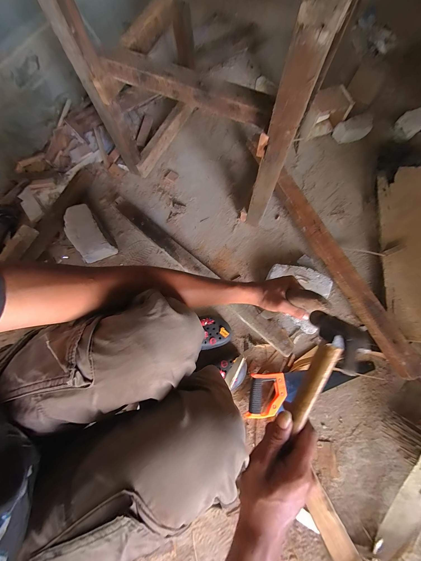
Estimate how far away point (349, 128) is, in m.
0.849
